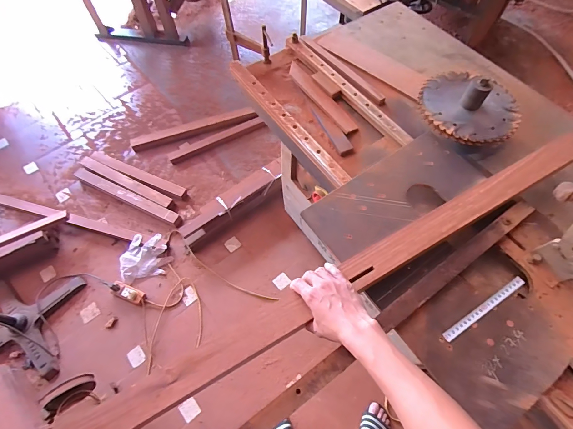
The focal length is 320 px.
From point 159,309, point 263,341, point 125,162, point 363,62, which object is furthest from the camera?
point 125,162

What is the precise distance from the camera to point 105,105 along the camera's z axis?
2.090 m

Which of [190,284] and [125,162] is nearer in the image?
[190,284]

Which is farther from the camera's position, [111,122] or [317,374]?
[111,122]

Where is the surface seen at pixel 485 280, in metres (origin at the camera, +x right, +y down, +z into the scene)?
(0.385, 0.127, 0.618)

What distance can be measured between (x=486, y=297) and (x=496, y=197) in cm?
19.8

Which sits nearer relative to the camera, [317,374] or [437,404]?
[437,404]

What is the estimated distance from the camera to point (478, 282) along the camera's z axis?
0.610 metres

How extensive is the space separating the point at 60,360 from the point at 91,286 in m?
0.301

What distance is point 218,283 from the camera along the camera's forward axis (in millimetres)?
1465

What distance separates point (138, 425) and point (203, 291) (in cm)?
97.8

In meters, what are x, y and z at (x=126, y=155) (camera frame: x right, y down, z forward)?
(-0.928, -0.341, 1.849)

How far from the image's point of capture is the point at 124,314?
1364 millimetres

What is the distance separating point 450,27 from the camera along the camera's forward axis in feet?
7.662

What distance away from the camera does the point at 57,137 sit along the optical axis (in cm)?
199.2

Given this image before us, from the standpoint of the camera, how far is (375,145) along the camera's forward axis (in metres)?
0.825

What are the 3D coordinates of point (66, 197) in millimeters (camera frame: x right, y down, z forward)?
(-1141, -86, 1658)

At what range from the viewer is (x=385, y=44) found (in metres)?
1.029

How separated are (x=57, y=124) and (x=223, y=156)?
1.141m

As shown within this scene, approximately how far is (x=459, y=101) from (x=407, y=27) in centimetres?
44.0

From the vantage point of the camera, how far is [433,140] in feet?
2.517

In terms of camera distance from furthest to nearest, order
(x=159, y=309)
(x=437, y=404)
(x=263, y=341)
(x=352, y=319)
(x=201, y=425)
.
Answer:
(x=159, y=309)
(x=201, y=425)
(x=263, y=341)
(x=352, y=319)
(x=437, y=404)

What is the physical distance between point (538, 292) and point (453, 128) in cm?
39.2
